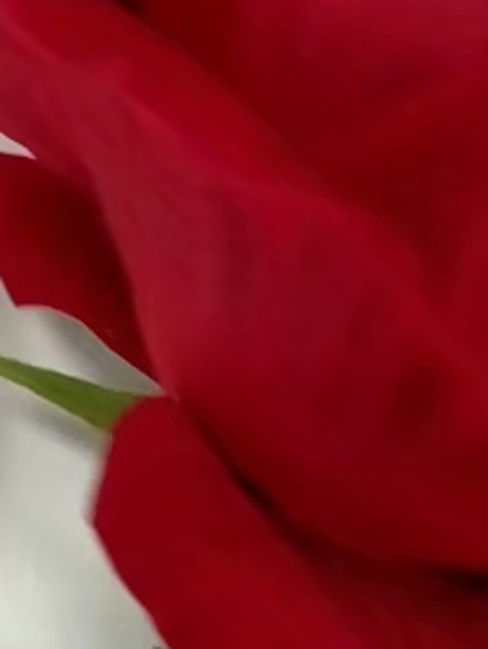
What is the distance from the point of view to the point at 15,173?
96mm

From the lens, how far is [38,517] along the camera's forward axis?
112 mm

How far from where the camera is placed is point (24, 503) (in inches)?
4.42

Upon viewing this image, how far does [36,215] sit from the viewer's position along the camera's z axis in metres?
0.094

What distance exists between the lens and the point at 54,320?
0.355 ft

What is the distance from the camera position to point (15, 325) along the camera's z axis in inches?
4.28

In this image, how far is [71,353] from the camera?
10.9 centimetres
